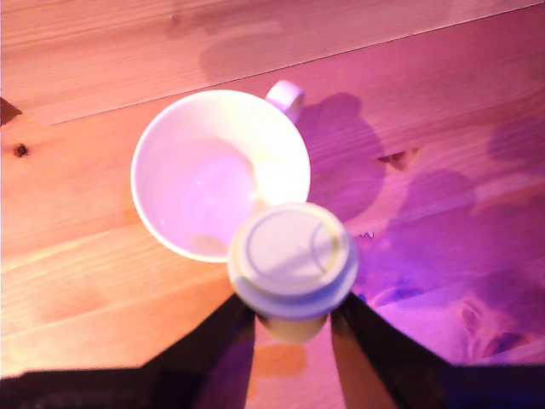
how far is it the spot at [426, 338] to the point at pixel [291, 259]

0.181m

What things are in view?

A mug, a small round-topped object and gripper fingers.

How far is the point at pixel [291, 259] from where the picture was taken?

0.093m

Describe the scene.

A pale mug with a handle is seen from above on a wooden surface. In front of it, dark gripper fingers hold a small object with a round, whitish top. Pink and purple light falls across the right side, with several soft shadows.

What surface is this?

It is a wooden surface with visible grain and knots.

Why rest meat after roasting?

Resting helps the meat keep more of its juices when it is cut.

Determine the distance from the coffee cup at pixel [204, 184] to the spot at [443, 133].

0.165m

